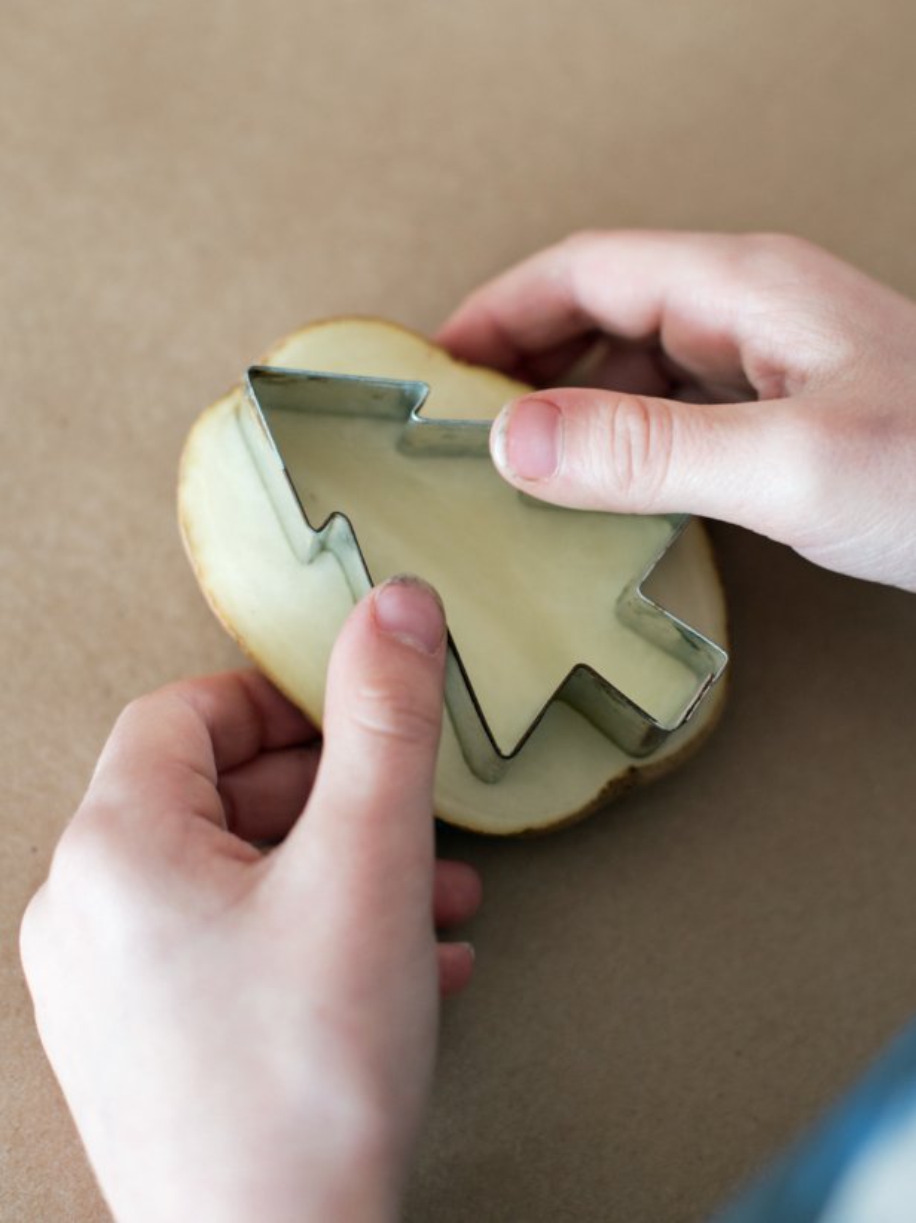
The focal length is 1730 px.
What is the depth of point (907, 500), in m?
0.272
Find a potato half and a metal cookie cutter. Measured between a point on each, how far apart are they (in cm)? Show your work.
Potato half: pixel (464, 560), depth ~ 28.9 cm
Metal cookie cutter: pixel (360, 580), depth ~ 27.6 cm
Offset across the image ~ 1.7 cm
Depth offset = 28.9 - 27.6 = 1.3 cm
Straight-line distance = sqrt(offset across the image**2 + depth offset**2) = sqrt(1.7**2 + 1.3**2) = 2.1 cm
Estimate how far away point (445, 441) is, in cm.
28.8
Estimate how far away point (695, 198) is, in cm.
34.7
